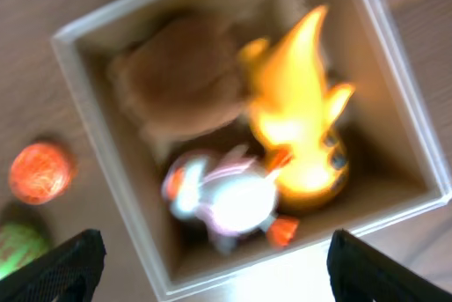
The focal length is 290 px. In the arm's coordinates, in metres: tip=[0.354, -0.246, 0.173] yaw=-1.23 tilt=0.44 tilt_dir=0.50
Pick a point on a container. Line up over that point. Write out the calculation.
Container: at (400, 186)
Where the gripper would land: (220, 188)
Gap right in the image ≈ 0.124 m
Gap up in the image ≈ 0.004 m
Image right, in the arm's axes = (cos(yaw), sin(yaw)) = (cos(-1.23), sin(-1.23)) = (0.334, -0.942)
Image up, in the arm's axes = (-sin(yaw), cos(yaw)) = (0.942, 0.334)
Move = gap right * image right + gap up * image up = 0.124 * (0.334, -0.942) + 0.004 * (0.942, 0.334) = (0.045, -0.115) m
New position = tip + move = (0.354, -0.246) + (0.045, -0.115) = (0.399, -0.361) m
Distance to move = sqrt(0.045^2 + (-0.115)^2) = 0.123 m
Lined up before moving (within 0.02 m)? 0.123 >= 0.02, so no
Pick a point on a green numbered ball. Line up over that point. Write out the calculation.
Green numbered ball: at (8, 248)
Where the gripper would land: (220, 188)
Gap right in the image ≈ -0.195 m
Gap up in the image ≈ -0.068 m
Image right, in the arm's axes = (cos(yaw), sin(yaw)) = (cos(-1.23), sin(-1.23)) = (0.334, -0.942)
Image up, in the arm's axes = (-sin(yaw), cos(yaw)) = (0.942, 0.334)
Move = gap right * image right + gap up * image up = -0.195 * (0.334, -0.942) + (-0.068) * (0.942, 0.334) = (-0.129, 0.161) m
New position = tip + move = (0.354, -0.246) + (-0.129, 0.161) = (0.225, -0.085) m
Distance to move = sqrt((-0.129)^2 + 0.161^2) = 0.206 m
Lined up before moving (within 0.02 m)? 0.206 >= 0.02, so no
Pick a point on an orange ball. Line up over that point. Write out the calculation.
Orange ball: at (41, 173)
Where the gripper would land: (220, 188)
Gap right in the image ≈ -0.169 m
Gap up in the image ≈ 0.000 m
Image right, in the arm's axes = (cos(yaw), sin(yaw)) = (cos(-1.23), sin(-1.23)) = (0.334, -0.942)
Image up, in the arm's axes = (-sin(yaw), cos(yaw)) = (0.942, 0.334)
Move = gap right * image right + gap up * image up = -0.169 * (0.334, -0.942) + 0.000 * (0.942, 0.334) = (-0.056, 0.159) m
New position = tip + move = (0.354, -0.246) + (-0.056, 0.159) = (0.298, -0.087) m
Distance to move = sqrt((-0.056)^2 + 0.159^2) = 0.169 m
Lined up before moving (within 0.02 m)? 0.169 >= 0.02, so no
